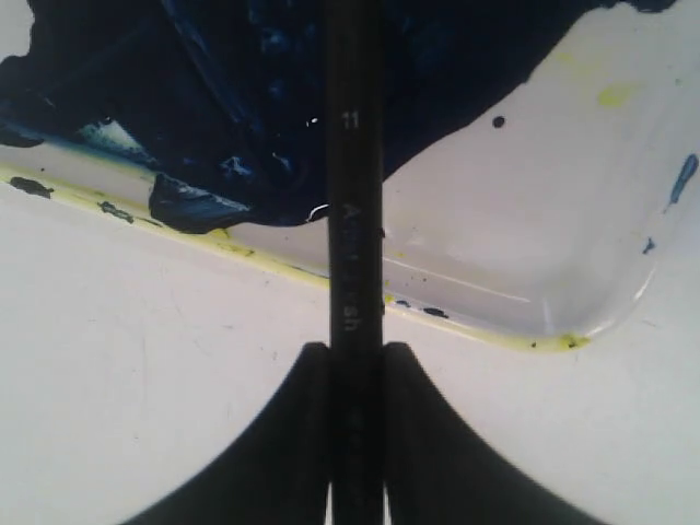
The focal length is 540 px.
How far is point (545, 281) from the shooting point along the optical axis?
164mm

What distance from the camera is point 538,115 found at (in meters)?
0.153

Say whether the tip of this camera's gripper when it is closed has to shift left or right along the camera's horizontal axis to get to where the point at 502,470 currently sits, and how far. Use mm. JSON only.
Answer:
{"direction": "right", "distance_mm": 18}

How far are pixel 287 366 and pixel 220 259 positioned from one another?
0.151ft

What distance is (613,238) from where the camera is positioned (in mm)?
155

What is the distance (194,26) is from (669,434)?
19.5cm

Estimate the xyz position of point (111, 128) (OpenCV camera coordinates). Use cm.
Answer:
(-8.0, -3.7, 18.3)

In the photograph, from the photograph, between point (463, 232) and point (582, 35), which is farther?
point (463, 232)

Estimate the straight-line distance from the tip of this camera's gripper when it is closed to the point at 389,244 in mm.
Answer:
62

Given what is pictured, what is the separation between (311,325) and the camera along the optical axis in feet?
0.624

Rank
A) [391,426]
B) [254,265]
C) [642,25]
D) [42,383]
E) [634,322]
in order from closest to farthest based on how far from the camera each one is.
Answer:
[391,426] < [642,25] < [634,322] < [254,265] < [42,383]

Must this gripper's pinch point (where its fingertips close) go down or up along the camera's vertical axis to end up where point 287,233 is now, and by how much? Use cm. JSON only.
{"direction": "up", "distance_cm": 3.3}

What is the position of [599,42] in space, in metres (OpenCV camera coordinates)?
(0.067, -0.052, 0.145)

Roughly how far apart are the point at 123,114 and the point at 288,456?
0.471 ft

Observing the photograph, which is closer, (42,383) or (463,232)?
(463,232)

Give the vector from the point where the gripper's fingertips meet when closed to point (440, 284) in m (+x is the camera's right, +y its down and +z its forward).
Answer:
(0.027, -0.017, 0.050)

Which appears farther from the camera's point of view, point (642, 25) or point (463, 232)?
point (463, 232)

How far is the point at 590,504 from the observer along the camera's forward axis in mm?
185

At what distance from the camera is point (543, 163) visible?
15.6 cm

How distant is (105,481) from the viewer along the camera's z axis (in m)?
0.234

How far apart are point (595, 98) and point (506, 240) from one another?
0.151ft

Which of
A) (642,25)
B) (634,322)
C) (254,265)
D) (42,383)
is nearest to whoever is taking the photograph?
(642,25)

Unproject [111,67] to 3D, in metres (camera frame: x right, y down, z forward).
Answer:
(-0.077, -0.055, 0.176)

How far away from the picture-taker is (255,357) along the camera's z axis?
0.653 feet

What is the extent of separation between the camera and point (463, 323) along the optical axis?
0.166m

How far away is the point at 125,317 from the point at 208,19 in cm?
11.4

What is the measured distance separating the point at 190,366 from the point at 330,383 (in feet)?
0.395
